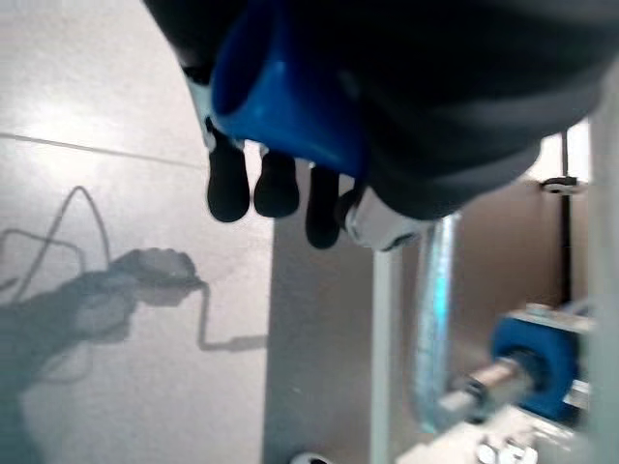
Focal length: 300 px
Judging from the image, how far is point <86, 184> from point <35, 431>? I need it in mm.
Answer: Around 308 mm
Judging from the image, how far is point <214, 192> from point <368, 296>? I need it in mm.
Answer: Around 583 mm
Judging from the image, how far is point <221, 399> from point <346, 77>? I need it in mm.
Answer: Around 515 mm
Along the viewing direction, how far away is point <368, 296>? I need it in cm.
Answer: Around 66.7 cm
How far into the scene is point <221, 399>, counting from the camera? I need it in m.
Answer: Around 0.476 m
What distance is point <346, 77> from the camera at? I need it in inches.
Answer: Around 3.0 in
